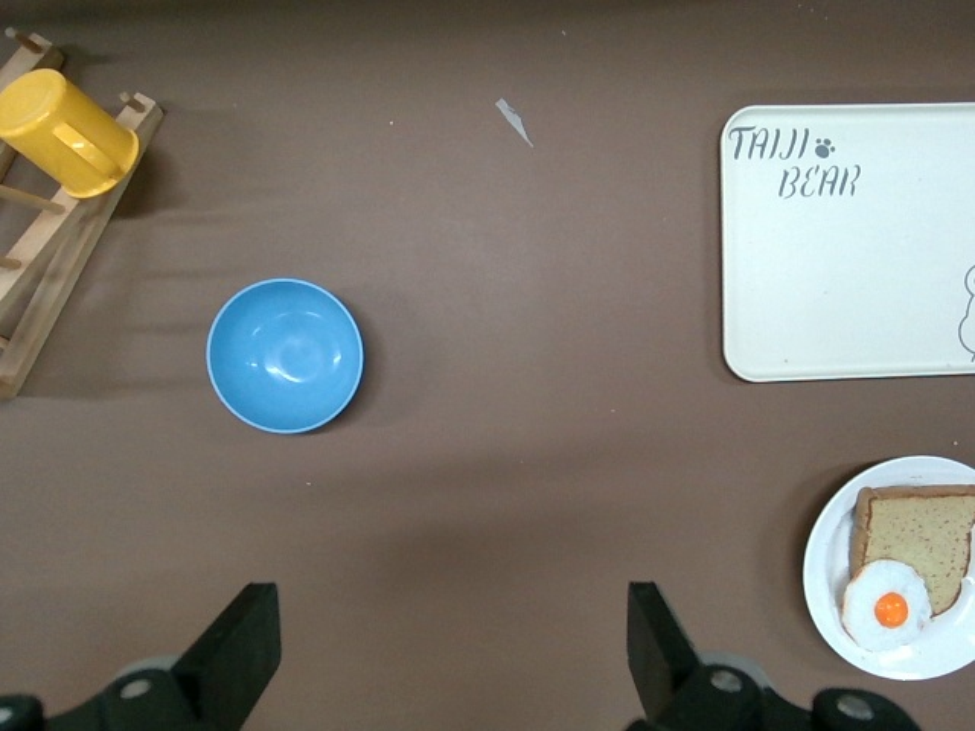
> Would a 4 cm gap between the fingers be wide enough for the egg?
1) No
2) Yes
1
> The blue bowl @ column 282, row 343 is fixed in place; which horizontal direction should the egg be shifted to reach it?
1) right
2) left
2
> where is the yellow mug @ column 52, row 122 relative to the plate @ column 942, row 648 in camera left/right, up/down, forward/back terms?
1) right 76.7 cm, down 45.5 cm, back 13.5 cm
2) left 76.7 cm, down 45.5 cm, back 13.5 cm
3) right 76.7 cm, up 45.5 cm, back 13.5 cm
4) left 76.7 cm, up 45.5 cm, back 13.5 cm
4
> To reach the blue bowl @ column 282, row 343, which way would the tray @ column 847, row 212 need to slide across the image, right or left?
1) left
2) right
1
